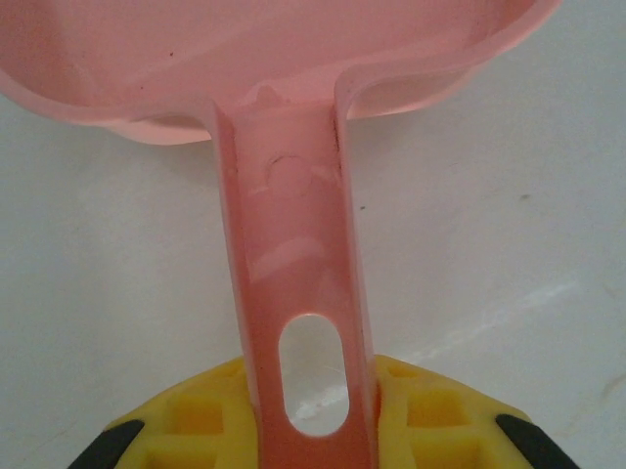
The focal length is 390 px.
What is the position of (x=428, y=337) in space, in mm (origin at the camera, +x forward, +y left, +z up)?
(140, -42, -38)

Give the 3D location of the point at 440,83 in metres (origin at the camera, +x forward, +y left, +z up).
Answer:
(0.081, -0.027, 0.032)

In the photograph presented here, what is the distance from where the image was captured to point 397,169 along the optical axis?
139 millimetres

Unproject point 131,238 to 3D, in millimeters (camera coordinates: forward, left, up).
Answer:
(135, 64, -2)

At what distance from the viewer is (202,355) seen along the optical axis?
13.6cm

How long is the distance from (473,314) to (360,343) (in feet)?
0.276

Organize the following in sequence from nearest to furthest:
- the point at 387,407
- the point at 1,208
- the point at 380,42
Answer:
1. the point at 387,407
2. the point at 380,42
3. the point at 1,208

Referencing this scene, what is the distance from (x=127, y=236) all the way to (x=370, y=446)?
0.107 meters

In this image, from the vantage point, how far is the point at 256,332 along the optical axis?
0.077m

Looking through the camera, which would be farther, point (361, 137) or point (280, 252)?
point (361, 137)

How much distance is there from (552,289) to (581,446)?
0.060m

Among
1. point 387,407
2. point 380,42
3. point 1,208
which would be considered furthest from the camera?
point 1,208

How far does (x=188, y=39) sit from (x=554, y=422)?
0.594ft

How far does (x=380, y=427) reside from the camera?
0.199ft

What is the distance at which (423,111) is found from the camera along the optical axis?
5.44 inches

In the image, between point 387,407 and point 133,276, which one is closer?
point 387,407

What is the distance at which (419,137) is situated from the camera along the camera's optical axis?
0.139 m

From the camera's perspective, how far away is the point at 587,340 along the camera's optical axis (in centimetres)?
14.2

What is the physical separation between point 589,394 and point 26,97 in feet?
0.639

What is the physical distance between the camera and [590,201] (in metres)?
0.142

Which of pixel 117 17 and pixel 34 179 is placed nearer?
pixel 117 17

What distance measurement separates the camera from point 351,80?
69mm

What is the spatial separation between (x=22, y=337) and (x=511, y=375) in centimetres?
17.6
